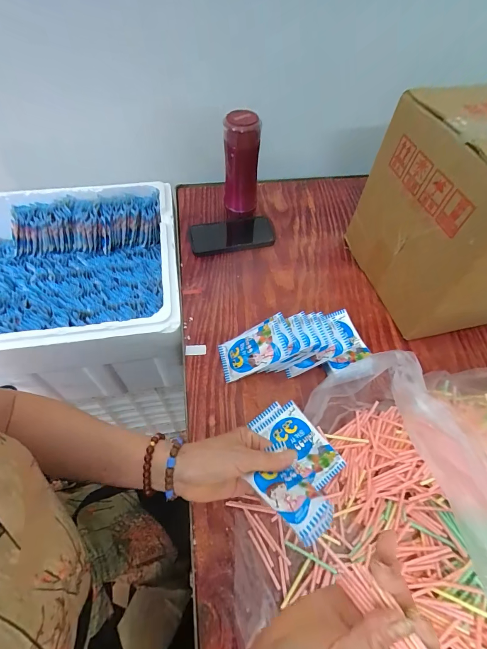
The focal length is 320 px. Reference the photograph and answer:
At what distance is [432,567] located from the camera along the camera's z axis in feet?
1.13

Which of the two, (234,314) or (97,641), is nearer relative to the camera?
(97,641)

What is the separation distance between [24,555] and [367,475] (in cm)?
35.5

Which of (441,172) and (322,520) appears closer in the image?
(322,520)

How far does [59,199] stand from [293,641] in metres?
0.84

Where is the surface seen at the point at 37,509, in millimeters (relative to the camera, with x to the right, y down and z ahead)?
(-154, 139, 237)

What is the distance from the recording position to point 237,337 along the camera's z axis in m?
0.51

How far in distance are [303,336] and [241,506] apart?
0.24 metres

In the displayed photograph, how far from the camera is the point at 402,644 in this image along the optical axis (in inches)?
8.67

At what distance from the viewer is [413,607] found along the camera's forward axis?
224mm

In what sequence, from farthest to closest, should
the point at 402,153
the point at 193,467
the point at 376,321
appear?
the point at 376,321, the point at 402,153, the point at 193,467

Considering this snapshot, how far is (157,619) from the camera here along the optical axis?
1.230 ft

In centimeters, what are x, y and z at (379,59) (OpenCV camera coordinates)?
(26.4, -51.7, 61.4)

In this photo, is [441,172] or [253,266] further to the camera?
[253,266]

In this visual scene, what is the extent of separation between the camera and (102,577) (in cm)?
33.2

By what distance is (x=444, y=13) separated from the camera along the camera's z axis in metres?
0.57

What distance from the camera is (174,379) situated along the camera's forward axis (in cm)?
66.4

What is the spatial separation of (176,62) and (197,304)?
34.1cm

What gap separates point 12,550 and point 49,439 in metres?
0.14

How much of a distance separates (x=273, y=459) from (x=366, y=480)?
0.480ft

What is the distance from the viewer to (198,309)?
552mm

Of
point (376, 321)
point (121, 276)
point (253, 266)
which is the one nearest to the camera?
point (376, 321)

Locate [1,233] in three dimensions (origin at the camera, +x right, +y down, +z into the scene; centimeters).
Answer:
(-56.6, -21.3, 73.8)
